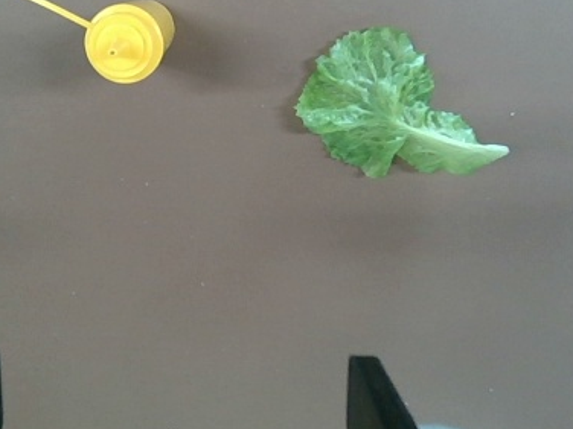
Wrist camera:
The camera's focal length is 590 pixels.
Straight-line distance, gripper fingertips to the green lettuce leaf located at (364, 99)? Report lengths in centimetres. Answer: ~36.8 cm
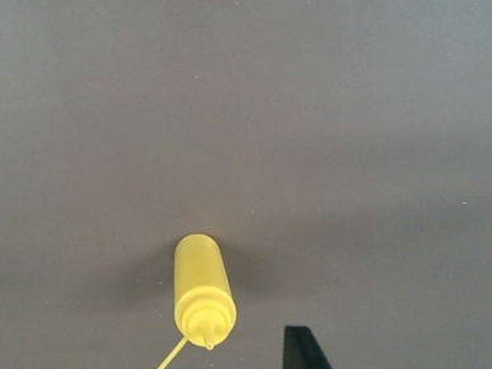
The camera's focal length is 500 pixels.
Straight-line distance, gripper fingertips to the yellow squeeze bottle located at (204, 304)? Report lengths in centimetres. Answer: ~22.0 cm
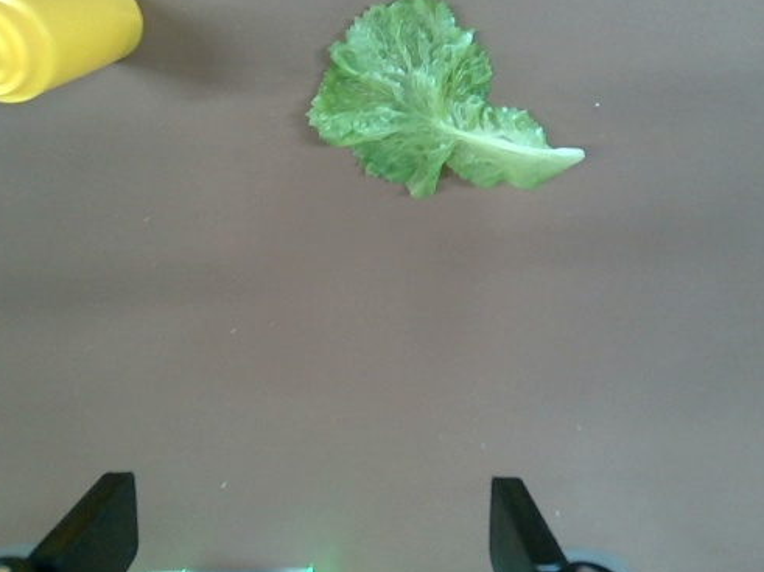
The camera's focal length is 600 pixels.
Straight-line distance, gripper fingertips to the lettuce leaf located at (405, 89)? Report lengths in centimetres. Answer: ~28.2 cm
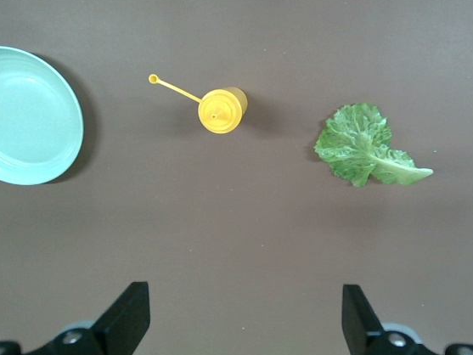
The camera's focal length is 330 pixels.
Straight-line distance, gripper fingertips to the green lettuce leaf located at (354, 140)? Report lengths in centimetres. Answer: ~36.8 cm
